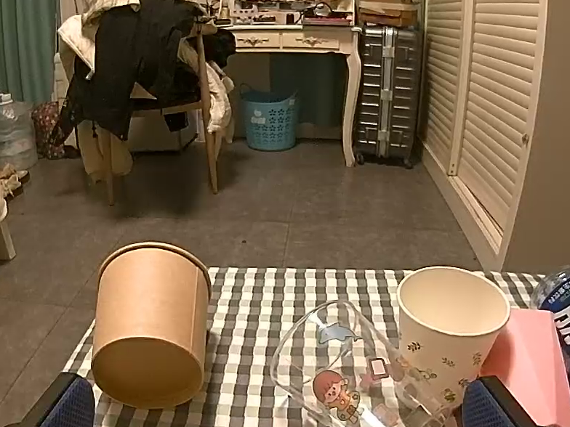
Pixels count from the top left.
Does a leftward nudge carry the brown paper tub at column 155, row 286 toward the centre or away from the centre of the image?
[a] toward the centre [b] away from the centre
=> [b]
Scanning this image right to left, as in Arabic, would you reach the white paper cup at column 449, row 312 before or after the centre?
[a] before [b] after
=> [a]
